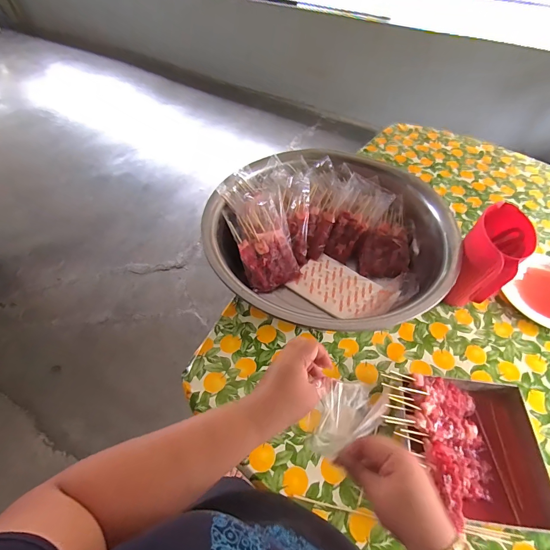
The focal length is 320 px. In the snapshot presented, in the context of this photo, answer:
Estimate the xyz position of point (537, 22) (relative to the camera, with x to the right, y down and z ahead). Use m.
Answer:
(1.466, -1.411, 1.807)

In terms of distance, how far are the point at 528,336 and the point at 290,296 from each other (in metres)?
0.570

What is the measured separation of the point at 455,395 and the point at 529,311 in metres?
0.344

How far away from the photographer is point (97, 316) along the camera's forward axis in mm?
1552

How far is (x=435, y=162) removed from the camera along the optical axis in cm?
116.9

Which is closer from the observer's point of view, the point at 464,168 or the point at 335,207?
the point at 335,207

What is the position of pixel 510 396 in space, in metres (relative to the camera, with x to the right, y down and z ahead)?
(0.469, 0.241, 0.644)

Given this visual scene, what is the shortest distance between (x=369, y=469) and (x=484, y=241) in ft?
1.676

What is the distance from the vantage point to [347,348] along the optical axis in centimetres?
73.7

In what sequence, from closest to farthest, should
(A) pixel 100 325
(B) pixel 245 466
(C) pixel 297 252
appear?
1. (B) pixel 245 466
2. (C) pixel 297 252
3. (A) pixel 100 325

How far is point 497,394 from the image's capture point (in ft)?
2.179

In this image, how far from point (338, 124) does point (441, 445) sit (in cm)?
240.6

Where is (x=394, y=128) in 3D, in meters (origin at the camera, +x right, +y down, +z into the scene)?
(0.486, -0.597, 1.322)

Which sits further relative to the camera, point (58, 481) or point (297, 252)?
point (297, 252)

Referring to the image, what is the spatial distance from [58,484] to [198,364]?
38.7cm

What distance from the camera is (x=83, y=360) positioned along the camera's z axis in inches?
56.82

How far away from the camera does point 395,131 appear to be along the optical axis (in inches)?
51.60

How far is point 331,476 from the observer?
58.3cm

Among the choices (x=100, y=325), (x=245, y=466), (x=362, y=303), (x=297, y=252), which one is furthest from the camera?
(x=100, y=325)

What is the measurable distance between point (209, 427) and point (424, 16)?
109.83 inches

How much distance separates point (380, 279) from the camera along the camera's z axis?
861 mm

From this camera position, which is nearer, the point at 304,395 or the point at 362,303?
the point at 304,395

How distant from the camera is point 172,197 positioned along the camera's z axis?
2045 mm
